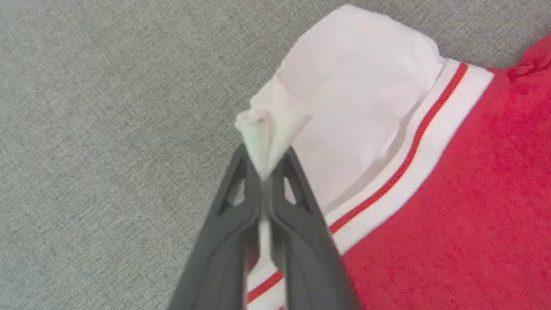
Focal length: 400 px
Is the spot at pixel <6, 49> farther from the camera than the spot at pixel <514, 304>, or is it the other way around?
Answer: the spot at pixel <6, 49>
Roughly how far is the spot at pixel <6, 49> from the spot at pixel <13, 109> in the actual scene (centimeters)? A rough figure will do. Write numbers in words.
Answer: four centimetres
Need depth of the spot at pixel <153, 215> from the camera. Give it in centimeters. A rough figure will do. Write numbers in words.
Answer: twenty-one centimetres
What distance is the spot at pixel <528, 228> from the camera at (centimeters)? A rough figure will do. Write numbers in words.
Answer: eighteen centimetres
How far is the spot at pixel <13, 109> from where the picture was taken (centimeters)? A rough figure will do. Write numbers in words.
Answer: twenty-one centimetres
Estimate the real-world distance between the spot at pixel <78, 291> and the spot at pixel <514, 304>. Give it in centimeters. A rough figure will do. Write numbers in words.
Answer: twenty-one centimetres
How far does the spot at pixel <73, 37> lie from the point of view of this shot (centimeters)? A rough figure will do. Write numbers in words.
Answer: twenty-one centimetres
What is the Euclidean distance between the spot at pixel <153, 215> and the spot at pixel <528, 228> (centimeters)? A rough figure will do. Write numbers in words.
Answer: eighteen centimetres
